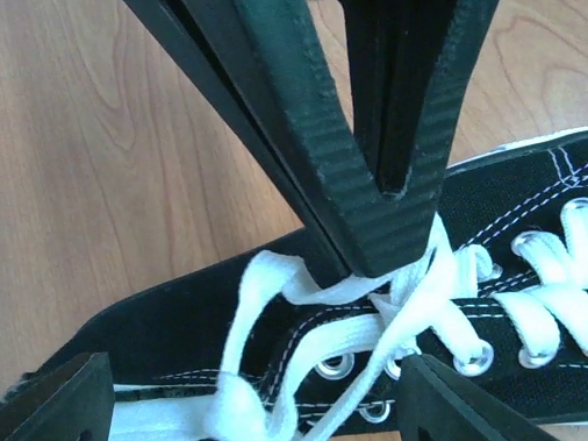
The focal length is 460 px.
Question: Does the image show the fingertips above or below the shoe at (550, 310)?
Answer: The fingertips appear below the shoe at (550, 310) in the image.

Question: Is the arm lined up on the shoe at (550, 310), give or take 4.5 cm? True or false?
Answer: False

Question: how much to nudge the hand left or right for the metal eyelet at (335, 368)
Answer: I'd say 2.0 cm to the right.

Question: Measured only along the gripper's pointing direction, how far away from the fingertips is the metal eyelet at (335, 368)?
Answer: Something like 1.4 cm.

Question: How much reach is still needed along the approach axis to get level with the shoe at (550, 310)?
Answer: About 1.9 cm, forward only.

